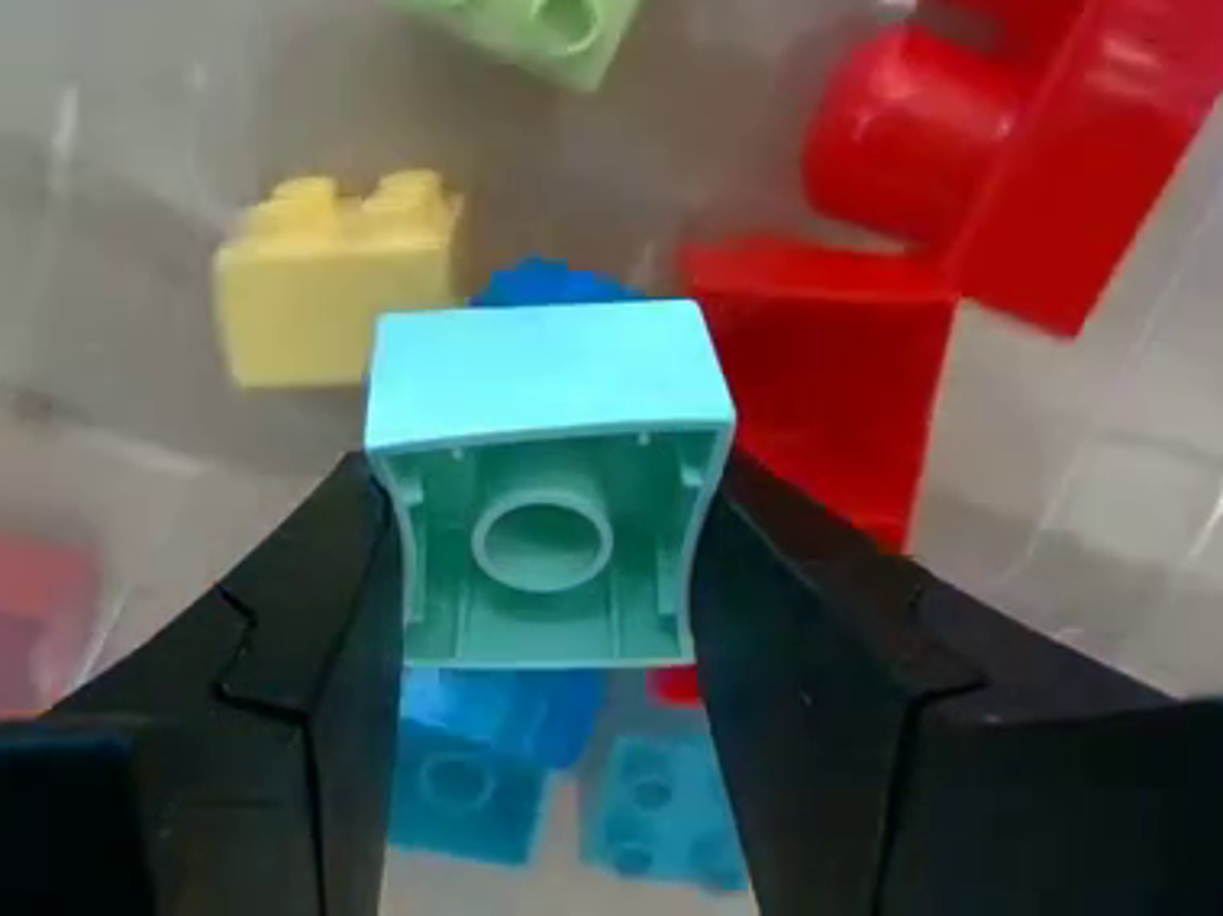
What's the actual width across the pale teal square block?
30 mm

